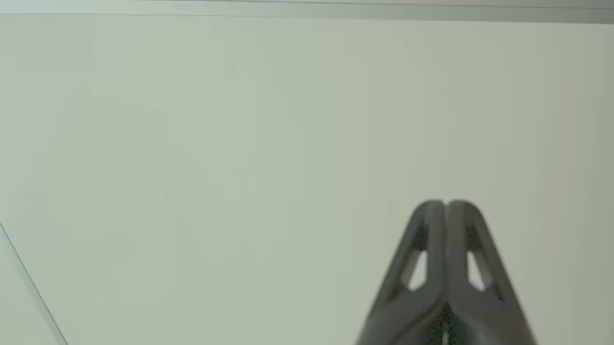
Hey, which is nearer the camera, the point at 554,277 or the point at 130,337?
The point at 554,277, it seems.

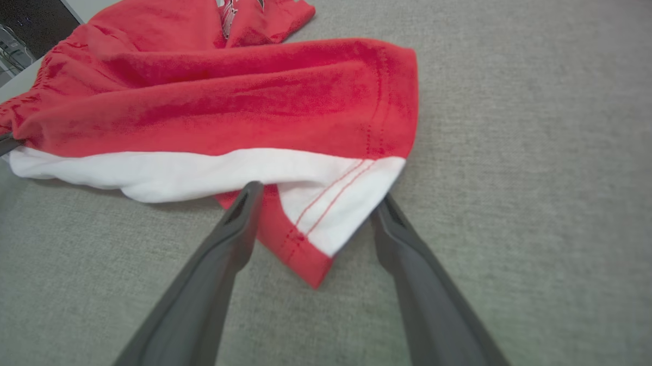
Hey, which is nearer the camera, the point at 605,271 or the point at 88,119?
The point at 605,271, it seems.

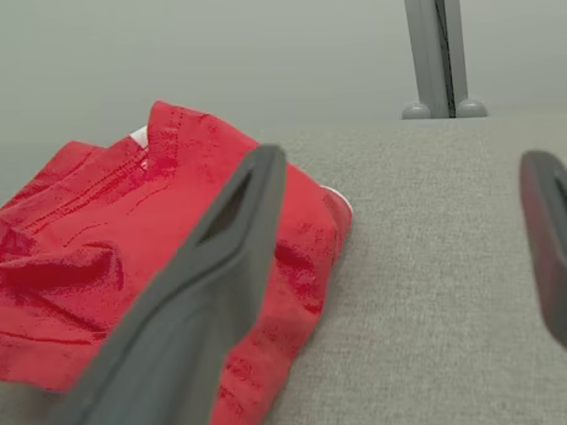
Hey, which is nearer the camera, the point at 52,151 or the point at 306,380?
The point at 306,380, it seems.

